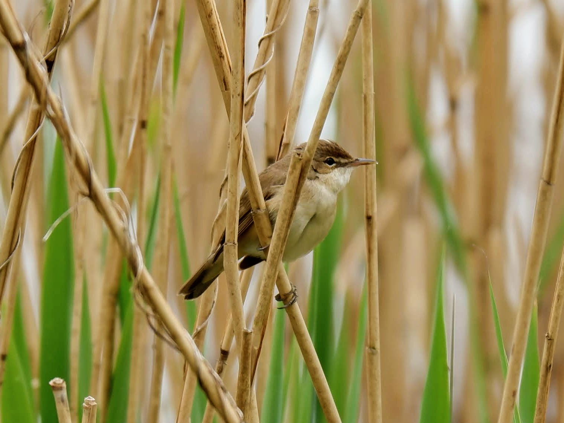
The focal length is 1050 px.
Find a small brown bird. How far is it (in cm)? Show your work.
Location: (303, 219)
Edges: (185, 297), (352, 156)
Apparent size = √((352 − 185)² + (297 − 156)²) = 219 px
True size ≈ 11.3 cm
Distance from the camera = focal length × true size ÷ apparent size = 1050 × 11.3 ÷ 219 = 54.2 cm
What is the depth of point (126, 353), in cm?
46.1
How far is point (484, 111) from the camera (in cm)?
63.3
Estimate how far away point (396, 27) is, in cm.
65.7
